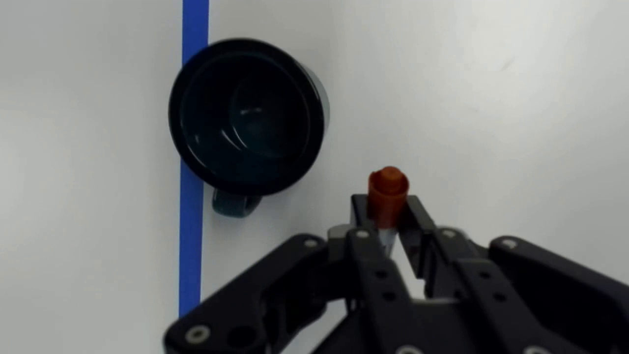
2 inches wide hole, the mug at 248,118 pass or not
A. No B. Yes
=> A.
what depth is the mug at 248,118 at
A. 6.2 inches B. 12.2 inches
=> B.
